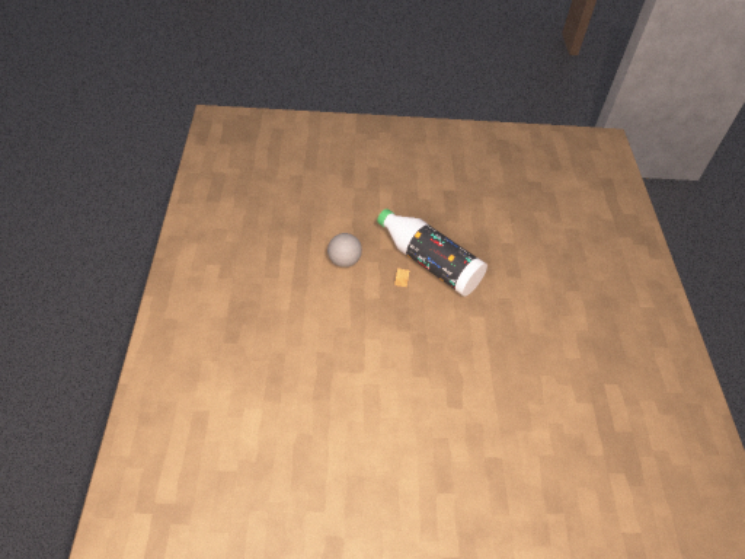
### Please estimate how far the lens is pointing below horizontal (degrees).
50

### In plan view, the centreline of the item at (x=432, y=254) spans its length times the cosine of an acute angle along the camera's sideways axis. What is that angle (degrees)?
43

